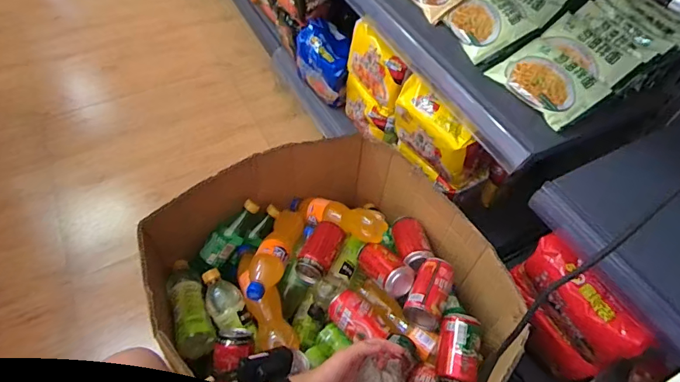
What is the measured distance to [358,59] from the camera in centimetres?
103.1

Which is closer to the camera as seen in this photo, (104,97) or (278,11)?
(278,11)

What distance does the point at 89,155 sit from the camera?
1295 millimetres

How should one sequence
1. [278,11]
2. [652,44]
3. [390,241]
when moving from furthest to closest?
[278,11]
[390,241]
[652,44]

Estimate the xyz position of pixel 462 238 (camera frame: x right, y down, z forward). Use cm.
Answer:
(22.7, 8.7, 78.4)

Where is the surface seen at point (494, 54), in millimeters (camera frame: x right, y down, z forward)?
(277, -245, 758)

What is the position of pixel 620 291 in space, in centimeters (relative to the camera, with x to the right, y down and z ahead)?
(40.0, 14.3, 60.2)

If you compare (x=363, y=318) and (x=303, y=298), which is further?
(x=303, y=298)

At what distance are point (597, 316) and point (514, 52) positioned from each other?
1.486ft

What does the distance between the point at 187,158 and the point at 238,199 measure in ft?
1.57

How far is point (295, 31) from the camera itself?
3.971ft

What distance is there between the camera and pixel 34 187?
48.40 inches

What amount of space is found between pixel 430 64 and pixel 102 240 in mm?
938

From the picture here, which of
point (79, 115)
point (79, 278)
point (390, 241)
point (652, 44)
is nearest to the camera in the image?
point (652, 44)

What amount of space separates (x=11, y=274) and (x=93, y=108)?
0.61 meters

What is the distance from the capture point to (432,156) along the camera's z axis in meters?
0.88

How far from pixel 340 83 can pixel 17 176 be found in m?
0.99

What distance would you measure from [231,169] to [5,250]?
2.453ft

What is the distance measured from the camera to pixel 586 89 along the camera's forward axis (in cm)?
68.7

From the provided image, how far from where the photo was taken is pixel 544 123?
679 mm

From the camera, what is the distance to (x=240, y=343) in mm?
698

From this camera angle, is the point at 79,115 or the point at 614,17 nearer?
the point at 614,17

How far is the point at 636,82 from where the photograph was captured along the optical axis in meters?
0.72
